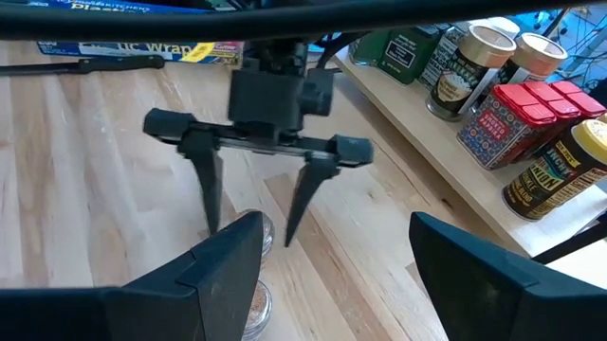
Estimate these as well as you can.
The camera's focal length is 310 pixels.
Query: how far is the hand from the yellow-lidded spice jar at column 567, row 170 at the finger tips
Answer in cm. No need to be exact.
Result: approximately 29cm
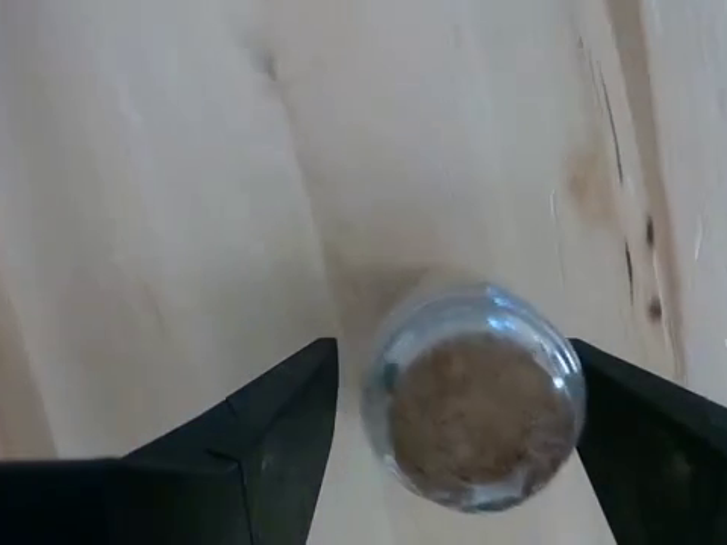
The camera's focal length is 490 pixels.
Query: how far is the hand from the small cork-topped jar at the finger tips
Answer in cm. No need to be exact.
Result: approximately 3cm
